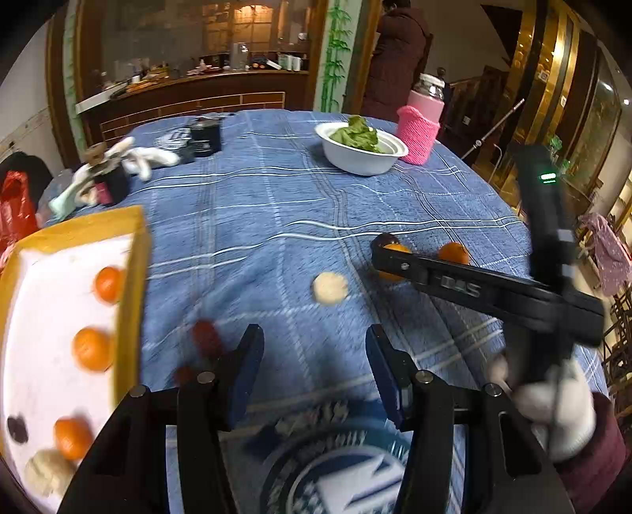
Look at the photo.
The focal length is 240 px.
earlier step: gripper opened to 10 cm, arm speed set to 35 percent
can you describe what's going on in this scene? a table covered with a blue patterned cloth has round orange items and other small objects scattered on it, with some more in a yellow-rimmed tray. black gripper jaws reach in from the bottom, and another black gripper device held by a gloved hand comes in from the right. a person in a dark coat is standing in the background.
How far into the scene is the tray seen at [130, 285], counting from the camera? Around 15 centimeters
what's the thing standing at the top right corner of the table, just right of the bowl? a bottle in a pink sleeve
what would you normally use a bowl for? it's normally used to hold or serve food.
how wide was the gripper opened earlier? 10 cm
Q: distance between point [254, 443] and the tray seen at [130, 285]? Around 15 centimeters
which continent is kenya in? africa
